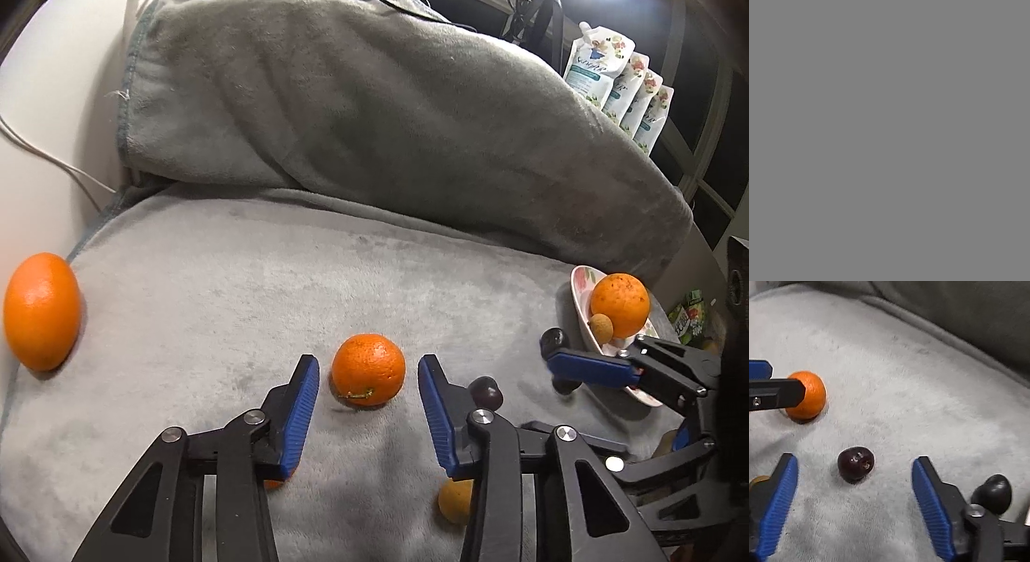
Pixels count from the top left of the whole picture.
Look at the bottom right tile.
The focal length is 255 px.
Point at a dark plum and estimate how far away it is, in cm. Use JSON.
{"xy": [855, 464], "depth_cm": 15.3}
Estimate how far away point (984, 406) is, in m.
0.195
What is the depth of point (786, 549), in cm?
12.8
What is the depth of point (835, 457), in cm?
17.4
